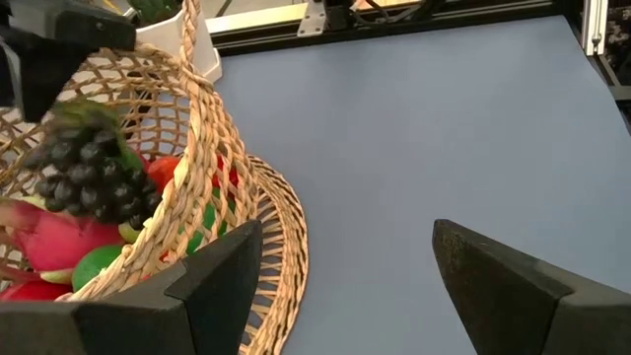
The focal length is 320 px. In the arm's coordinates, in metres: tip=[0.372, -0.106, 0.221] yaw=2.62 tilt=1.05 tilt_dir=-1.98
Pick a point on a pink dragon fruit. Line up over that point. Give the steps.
Pink dragon fruit: pixel (54, 242)
Where the gripper would land: below the picture
Offset right in the picture ≈ -0.286 m
Offset up in the picture ≈ 0.088 m
Picture right, in the arm's axes = (cos(yaw), sin(yaw)) = (cos(2.62), sin(2.62)) = (-0.867, 0.498)
Picture up, in the arm's axes = (-sin(yaw), cos(yaw)) = (-0.498, -0.867)
Move = offset right × picture right + offset up × picture up = -0.286 × (-0.867, 0.498) + 0.088 × (-0.498, -0.867) = (0.204, -0.219) m
New position = tip + move = (0.372, -0.106) + (0.204, -0.219) = (0.576, -0.325) m
Length of the move = √(0.204² + (-0.219)²) = 0.299 m
Lined up already (within 0.02 m)? 0.299 ≥ 0.02, so no
